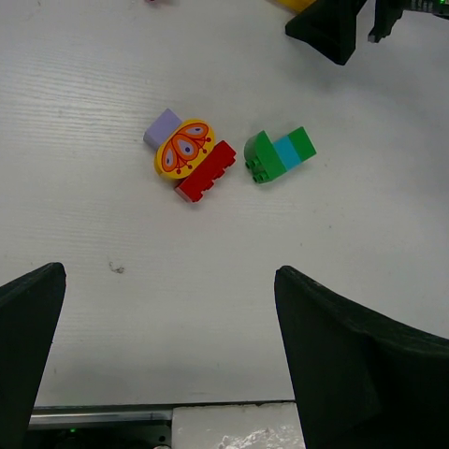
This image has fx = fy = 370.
is the gripper right of the green brick at (306,150)
A: Yes
B: No
B

you're the gripper. is the purple block less than 400 mm from your fingertips?
A: No
B: Yes
B

Checking: how far is the green brick at (306,150) from my camera right now?
A: 1124 mm
B: 206 mm
C: 638 mm
D: 362 mm
D

Camera view: the small red lego at (199,181) left or right of the gripper?
A: left
B: right
B

How far ahead of the fingertips is the small red lego at (199,181), measured along the gripper's pointing direction?
A: 172 mm
B: 50 mm
C: 75 mm
D: 114 mm
A

